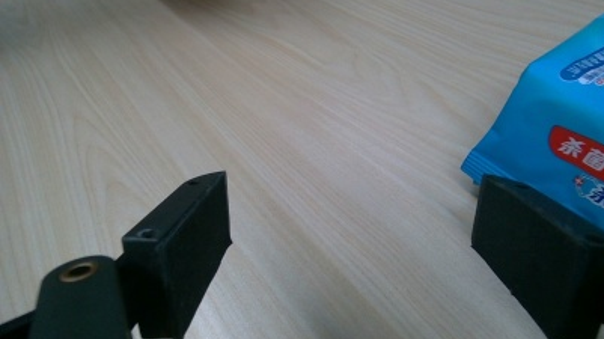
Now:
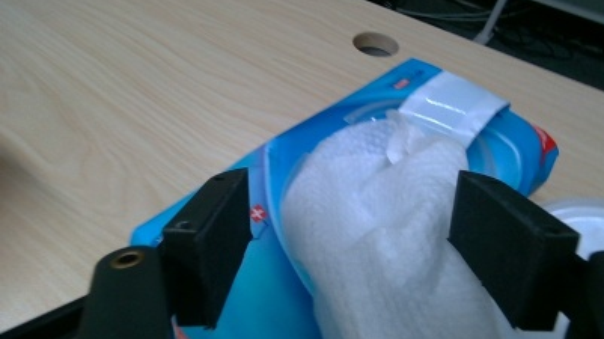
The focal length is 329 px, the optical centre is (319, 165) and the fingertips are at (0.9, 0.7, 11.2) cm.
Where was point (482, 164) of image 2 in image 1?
out of view
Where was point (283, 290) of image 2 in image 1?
out of view
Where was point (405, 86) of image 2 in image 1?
out of view
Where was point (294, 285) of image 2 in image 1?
out of view
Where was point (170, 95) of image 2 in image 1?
[414, 10]
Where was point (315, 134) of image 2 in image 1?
out of view
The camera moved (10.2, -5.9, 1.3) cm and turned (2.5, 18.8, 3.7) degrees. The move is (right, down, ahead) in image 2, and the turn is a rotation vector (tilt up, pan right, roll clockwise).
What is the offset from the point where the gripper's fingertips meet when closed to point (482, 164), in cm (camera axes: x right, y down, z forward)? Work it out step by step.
In image 1: out of view, so can't triangulate
Estimated depth ≈ 16.7 cm
Right of the camera = (x - centre x) × depth / focal length = (482 - 319) × 16.7 / 329 = 8.3 cm
Down from the camera = (y - centre y) × depth / focal length = (164 - 165) × 16.7 / 329 = -0.1 cm
Offset = (right, down, depth) - fingertips = (8.3, -0.1, 16.7) - (0.9, 0.7, 11.2) = (7.4, -0.8, 5.5) cm
Between the fingers? no
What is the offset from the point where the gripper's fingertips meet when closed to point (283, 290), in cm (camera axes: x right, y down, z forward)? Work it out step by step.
In image 1: out of view, so can't triangulate
Estimated depth ≈ 12.2 cm
Right of the camera = (x - centre x) × depth / focal length = (283 - 319) × 12.2 / 329 = -1.3 cm
Down from the camera = (y - centre y) × depth / focal length = (290 - 165) × 12.2 / 329 = 4.6 cm
Offset = (right, down, depth) - fingertips = (-1.3, 4.6, 12.2) - (0.9, 0.7, 11.2) = (-2.2, 3.9, 1.0) cm
Between the fingers? no
